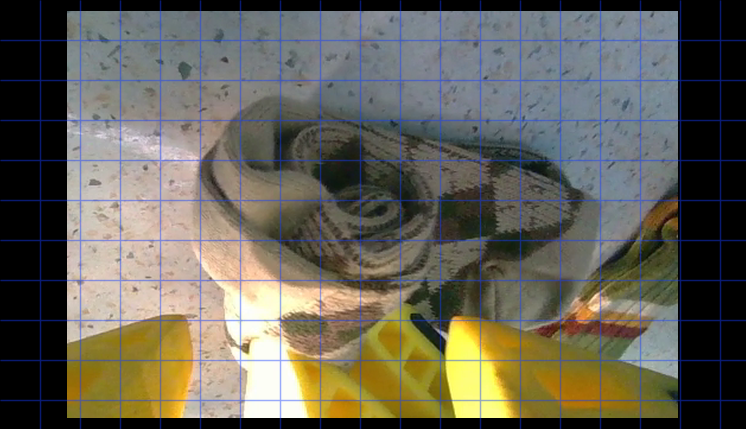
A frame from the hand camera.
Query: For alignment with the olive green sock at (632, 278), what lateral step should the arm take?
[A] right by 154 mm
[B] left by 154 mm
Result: [A] right by 154 mm
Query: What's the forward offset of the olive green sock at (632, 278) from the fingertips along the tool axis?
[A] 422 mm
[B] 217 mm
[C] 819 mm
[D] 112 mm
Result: [D] 112 mm
